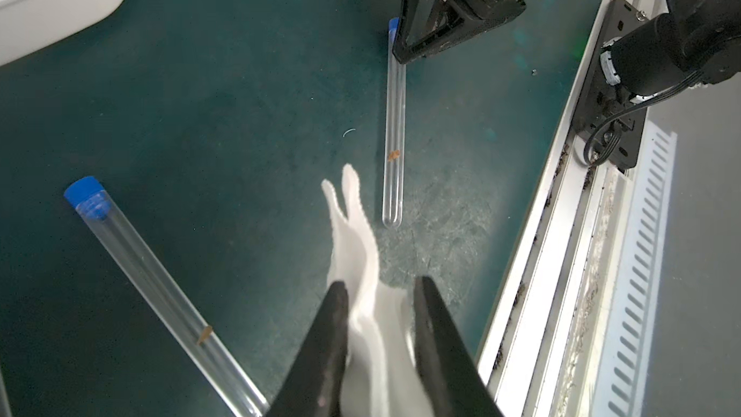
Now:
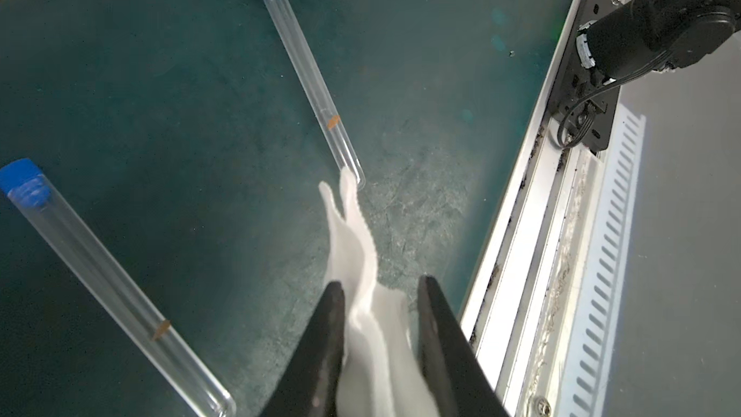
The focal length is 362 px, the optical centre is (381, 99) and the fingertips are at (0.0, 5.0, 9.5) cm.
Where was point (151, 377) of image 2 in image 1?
[195, 379]
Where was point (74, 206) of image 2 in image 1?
[130, 219]
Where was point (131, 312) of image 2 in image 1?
[178, 317]
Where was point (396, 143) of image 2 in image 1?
[420, 161]
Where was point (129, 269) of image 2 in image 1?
[176, 278]
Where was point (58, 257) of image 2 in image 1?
[117, 266]
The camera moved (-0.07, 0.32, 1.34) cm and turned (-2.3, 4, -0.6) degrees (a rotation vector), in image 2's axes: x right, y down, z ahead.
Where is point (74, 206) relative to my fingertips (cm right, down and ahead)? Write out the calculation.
Match in image 1: (130, 219)
Lens distortion: small
With the camera's turn undone = (130, 219) rotated by (2.3, -4, 0.6) degrees = (93, 206)
Shift in x = 93 − 74 = 19 px
Pixels from centre = 93 − 381 = -288 px
Depth = (focal length × move right − pixels from centre × move ahead) ÷ shift = (362 × (-0.07) − (-288) × 1.34) ÷ 19 = (-25.34 − (-385.92)) ÷ 19 = 360.58 ÷ 19 = 19.0 cm
Right of the camera ≈ -16.2 cm
Down from the camera ≈ 5.3 cm
From the fingertips = (right, down, depth) − fingertips = (-16.2, 5.3, 19.0) − (0.0, 5.0, 9.5) = (-16.2, 0.3, 9.5) cm
Between the fingers? no
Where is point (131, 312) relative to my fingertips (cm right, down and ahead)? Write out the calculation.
Match in image 1: (178, 317)
Lens distortion: small
With the camera's turn undone = (178, 317) rotated by (2.3, -4, 0.6) degrees = (146, 304)
Shift in x = 146 − 131 = 15 px
Pixels from centre = 146 − 381 = -235 px
Depth = (focal length × move right − pixels from centre × move ahead) ÷ shift = (362 × (-0.07) − (-235) × 1.34) ÷ 15 = (-25.34 − (-314.9)) ÷ 15 = 289.56 ÷ 15 = 19.3 cm
Right of the camera ≈ -13.4 cm
Down from the camera ≈ 10.6 cm
From the fingertips = (right, down, depth) − fingertips = (-13.4, 10.6, 19.3) − (0.0, 5.0, 9.5) = (-13.4, 5.6, 9.8) cm
Between the fingers? no
